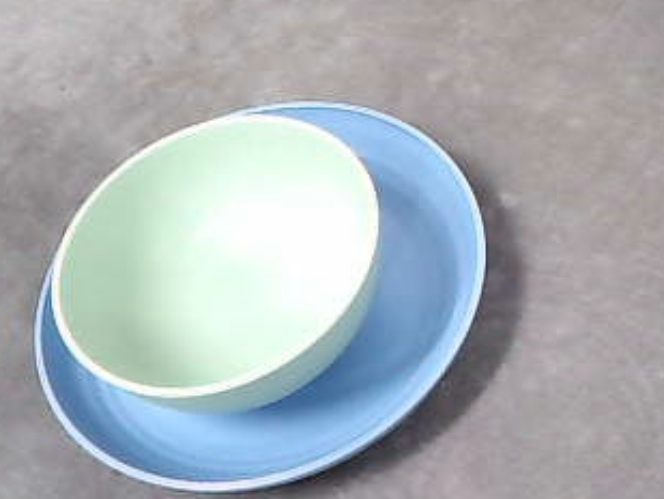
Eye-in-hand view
- which one closer to camera, the spot at (342, 115) or the spot at (637, 388)?
- The spot at (637, 388), I think.
- Please tell me the depth of the plate at (430, 265) as seen from the camera. (Unit: cm)
- That's 41.7 centimeters.
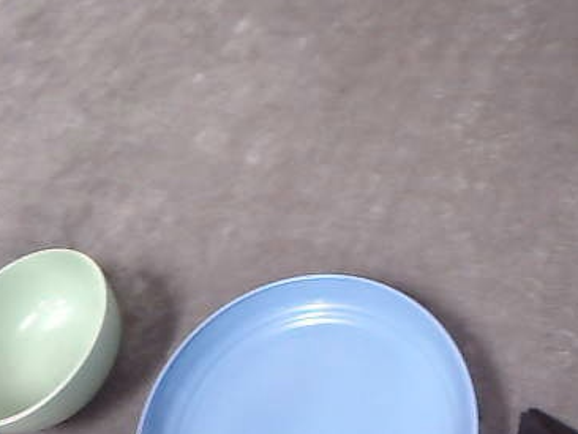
- which one closer to camera, the spot at (149, 280) or the spot at (215, 414)?
- The spot at (215, 414), I think.
- Please tell me the depth of the spot at (98, 371) as seen from the camera. (Unit: cm)
- That's 46.0 centimeters.
